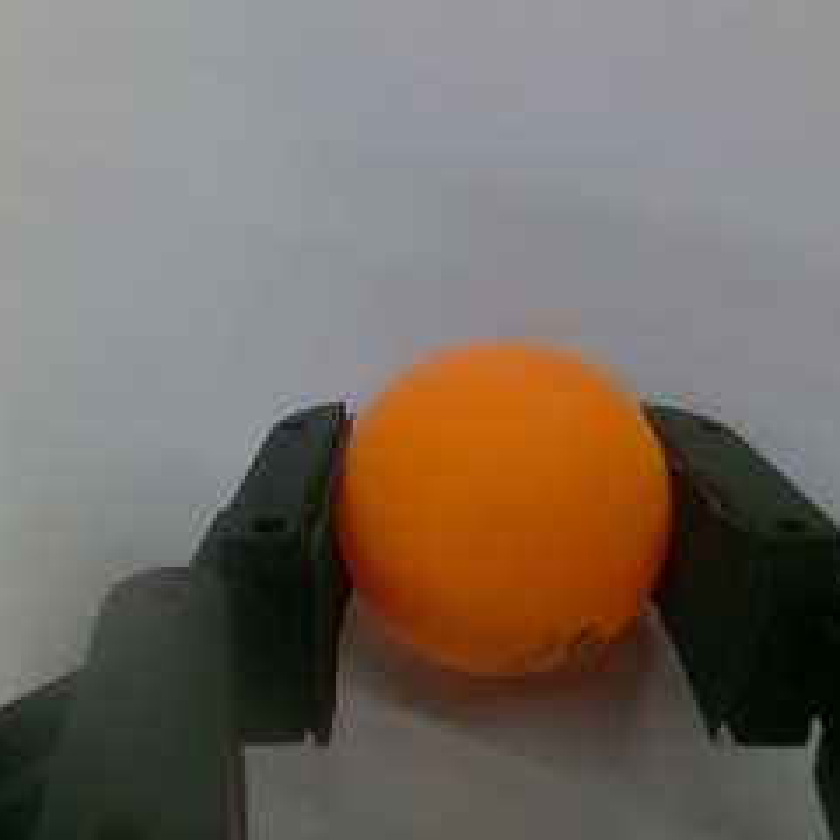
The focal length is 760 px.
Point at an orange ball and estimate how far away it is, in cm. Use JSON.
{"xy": [505, 498], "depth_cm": 7.1}
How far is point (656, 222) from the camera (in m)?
0.136
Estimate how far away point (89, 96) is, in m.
0.154
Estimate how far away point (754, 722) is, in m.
0.073
